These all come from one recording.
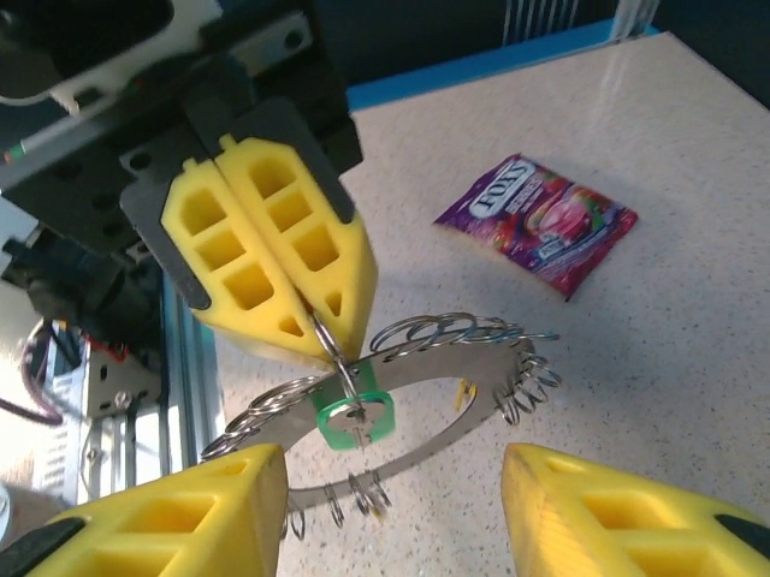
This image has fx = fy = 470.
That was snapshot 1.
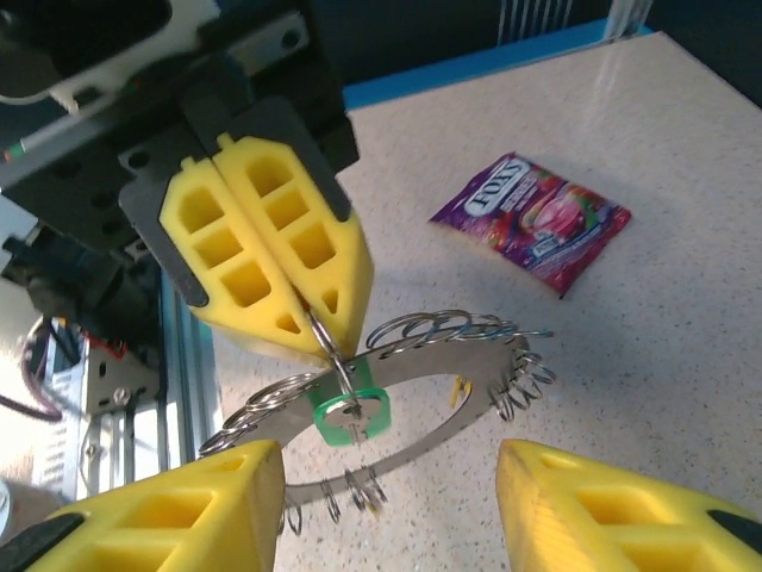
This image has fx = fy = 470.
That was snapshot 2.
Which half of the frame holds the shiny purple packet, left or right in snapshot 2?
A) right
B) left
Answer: A
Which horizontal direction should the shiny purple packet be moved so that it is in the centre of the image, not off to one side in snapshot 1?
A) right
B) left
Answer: B
